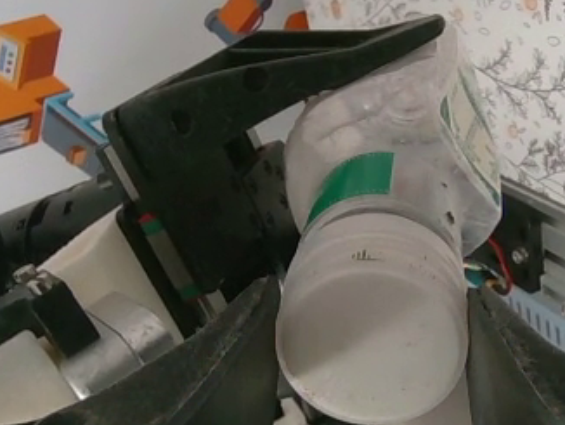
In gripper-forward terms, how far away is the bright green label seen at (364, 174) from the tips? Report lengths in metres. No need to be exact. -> about 0.04 m
